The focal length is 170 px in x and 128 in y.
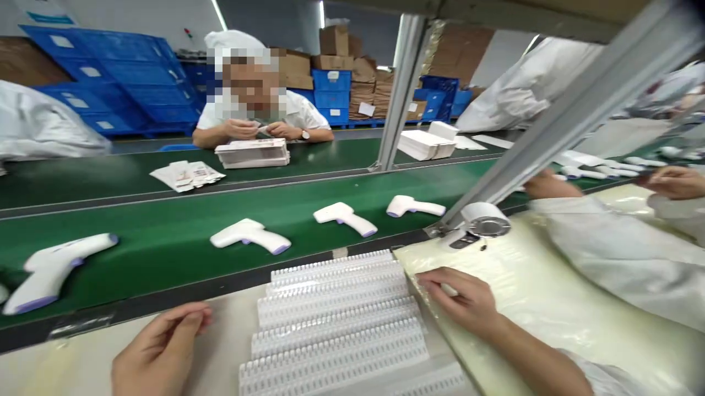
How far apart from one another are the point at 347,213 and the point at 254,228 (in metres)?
0.204

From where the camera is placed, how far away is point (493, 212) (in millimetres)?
263

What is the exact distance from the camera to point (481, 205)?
10.96 inches

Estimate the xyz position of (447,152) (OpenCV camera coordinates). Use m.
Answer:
(0.378, -0.236, 0.726)

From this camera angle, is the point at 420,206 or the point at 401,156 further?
the point at 401,156

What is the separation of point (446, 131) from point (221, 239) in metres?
0.928

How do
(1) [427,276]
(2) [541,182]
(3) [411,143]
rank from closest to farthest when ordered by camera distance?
1. (1) [427,276]
2. (2) [541,182]
3. (3) [411,143]

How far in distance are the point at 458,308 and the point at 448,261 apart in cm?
13.0

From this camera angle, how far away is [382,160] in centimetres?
58.3

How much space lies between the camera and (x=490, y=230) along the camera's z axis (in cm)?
25.5

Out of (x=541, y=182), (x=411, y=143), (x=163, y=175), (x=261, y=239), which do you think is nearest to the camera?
(x=261, y=239)

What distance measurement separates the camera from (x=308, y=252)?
0.360 m

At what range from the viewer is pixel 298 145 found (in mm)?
801

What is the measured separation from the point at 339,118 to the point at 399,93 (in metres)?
2.600

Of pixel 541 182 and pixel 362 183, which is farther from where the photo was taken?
pixel 362 183

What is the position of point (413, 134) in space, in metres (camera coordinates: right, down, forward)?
(0.239, -0.345, 0.734)

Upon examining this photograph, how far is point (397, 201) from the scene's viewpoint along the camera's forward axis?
465 millimetres

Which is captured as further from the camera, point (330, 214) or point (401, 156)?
point (401, 156)

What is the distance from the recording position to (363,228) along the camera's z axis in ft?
1.268

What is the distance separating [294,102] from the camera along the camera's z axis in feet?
2.418

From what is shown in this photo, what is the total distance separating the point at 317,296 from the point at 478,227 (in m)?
0.285

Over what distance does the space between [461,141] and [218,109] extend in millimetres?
1226

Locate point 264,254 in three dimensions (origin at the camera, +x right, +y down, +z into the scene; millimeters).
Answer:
(-189, 160, 346)
